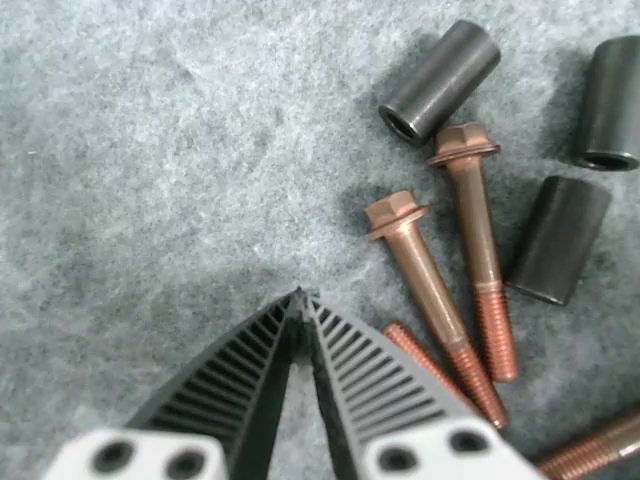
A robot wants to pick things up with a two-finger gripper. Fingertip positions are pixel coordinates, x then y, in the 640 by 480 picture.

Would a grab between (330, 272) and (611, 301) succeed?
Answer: Yes

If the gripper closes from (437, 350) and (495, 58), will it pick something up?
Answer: No

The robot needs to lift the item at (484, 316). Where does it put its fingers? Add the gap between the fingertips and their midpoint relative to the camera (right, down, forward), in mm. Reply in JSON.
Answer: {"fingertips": [[351, 111], [591, 300]], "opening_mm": 88, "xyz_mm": [43, -11, 132]}

